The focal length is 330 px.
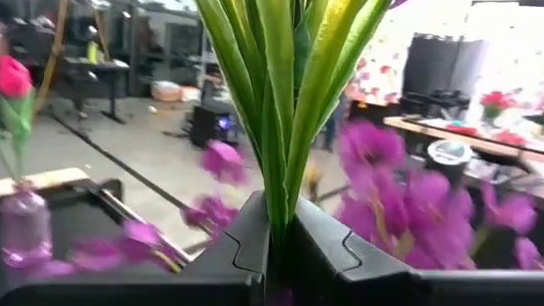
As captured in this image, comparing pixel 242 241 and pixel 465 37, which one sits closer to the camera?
pixel 242 241

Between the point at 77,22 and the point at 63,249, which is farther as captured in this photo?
the point at 77,22

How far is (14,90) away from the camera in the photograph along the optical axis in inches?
14.51

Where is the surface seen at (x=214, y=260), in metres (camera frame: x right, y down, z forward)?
(-0.011, 0.021, 0.062)

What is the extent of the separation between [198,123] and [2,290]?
3493 mm

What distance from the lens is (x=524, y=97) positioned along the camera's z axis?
8.789ft

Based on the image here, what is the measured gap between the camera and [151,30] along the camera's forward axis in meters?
4.72

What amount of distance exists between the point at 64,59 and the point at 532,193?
4742 millimetres

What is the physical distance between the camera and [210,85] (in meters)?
4.18

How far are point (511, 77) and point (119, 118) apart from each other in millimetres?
4550

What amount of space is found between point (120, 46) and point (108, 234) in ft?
15.08

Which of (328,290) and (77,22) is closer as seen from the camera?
(328,290)

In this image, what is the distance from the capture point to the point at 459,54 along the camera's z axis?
3.17 m

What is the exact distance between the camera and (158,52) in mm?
4830

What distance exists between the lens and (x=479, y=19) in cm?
306.2

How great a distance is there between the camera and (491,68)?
3.03 meters

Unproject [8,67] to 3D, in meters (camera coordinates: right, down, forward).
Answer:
(-0.307, -0.100, 0.358)

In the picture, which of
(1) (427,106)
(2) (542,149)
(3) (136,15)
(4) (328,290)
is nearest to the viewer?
(4) (328,290)

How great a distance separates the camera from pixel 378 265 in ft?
0.20

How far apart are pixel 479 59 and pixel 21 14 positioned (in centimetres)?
468.7

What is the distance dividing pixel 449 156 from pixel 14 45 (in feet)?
13.20

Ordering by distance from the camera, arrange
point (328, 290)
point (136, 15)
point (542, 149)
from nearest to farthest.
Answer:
point (328, 290)
point (542, 149)
point (136, 15)

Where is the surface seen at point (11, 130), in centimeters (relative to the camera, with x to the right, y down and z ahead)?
(-33.6, -2.9, 39.8)
